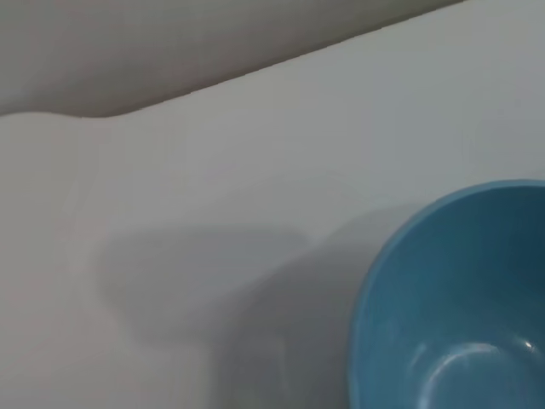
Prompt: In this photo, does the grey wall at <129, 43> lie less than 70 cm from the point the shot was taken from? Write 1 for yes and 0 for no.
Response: 1

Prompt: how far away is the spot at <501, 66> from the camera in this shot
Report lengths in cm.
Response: 34.0

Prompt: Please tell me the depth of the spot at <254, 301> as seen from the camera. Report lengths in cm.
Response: 24.9

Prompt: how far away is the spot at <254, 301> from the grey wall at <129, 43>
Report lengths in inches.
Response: 6.2

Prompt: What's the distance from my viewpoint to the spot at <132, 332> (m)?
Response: 0.237

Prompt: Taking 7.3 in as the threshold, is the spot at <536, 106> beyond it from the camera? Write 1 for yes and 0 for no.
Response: 1

